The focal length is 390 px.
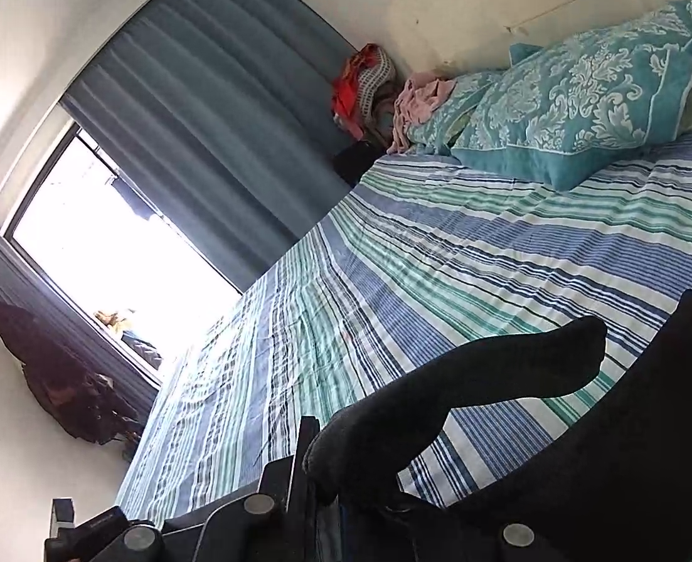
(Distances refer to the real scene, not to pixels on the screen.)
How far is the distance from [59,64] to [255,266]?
86.24 inches

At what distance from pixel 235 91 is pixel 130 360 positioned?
217.6 centimetres

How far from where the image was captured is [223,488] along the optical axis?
54.6cm

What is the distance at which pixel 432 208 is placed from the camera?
0.86m

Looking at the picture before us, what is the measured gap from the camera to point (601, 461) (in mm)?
187

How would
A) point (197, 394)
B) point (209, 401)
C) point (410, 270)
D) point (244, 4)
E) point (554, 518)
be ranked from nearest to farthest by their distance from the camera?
point (554, 518) → point (410, 270) → point (209, 401) → point (197, 394) → point (244, 4)

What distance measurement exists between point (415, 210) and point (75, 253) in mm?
3160

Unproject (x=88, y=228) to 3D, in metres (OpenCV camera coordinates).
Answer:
(-2.214, -0.525, 2.805)

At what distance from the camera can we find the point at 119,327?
9.893 ft

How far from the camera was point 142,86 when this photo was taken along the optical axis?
213.2 cm

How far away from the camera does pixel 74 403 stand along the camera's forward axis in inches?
81.29

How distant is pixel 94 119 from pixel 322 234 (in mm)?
1974

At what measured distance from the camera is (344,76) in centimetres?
222.6

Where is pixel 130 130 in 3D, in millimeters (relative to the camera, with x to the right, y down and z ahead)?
(-1447, -1086, 2224)

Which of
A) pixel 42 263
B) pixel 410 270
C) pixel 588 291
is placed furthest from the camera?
pixel 42 263

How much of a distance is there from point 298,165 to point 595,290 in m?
2.23

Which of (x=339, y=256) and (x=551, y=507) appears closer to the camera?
(x=551, y=507)

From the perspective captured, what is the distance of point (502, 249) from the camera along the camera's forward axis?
519 mm

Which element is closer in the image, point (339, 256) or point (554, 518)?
point (554, 518)

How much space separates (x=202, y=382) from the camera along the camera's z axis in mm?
1178

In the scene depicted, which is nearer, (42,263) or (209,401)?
(209,401)

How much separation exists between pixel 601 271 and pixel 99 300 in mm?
3667

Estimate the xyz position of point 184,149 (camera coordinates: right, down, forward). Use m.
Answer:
(-1.039, -0.894, 2.290)
